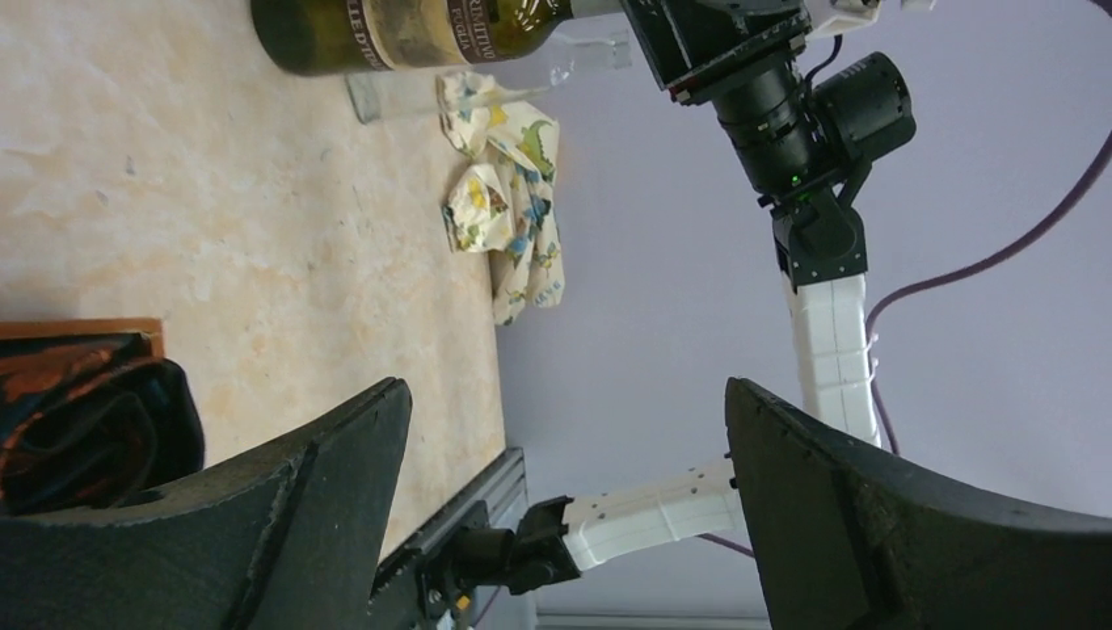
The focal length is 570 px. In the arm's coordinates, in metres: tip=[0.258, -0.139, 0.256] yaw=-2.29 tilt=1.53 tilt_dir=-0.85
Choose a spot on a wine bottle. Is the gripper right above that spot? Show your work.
Wine bottle: at (321, 36)
Going straight down, the gripper lands at: (43, 444)
Error right in the picture ≈ 0.047 m
Error up in the picture ≈ 0.315 m
Picture right, in the arm's axes = (cos(yaw), sin(yaw)) = (cos(-2.29), sin(-2.29)) = (-0.659, -0.752)
Picture up, in the arm's axes = (-sin(yaw), cos(yaw)) = (0.752, -0.659)
Move = error right × picture right + error up × picture up = 0.047 × (-0.659, -0.752) + 0.315 × (0.752, -0.659) = (0.206, -0.243) m
Target = tip + move = (0.258, -0.139) + (0.206, -0.243) = (0.464, -0.382) m
Length of the move = √(0.206² + (-0.243)²) = 0.319 m
Lined up (within 0.02 m)? 0.319 ≥ 0.02, so no
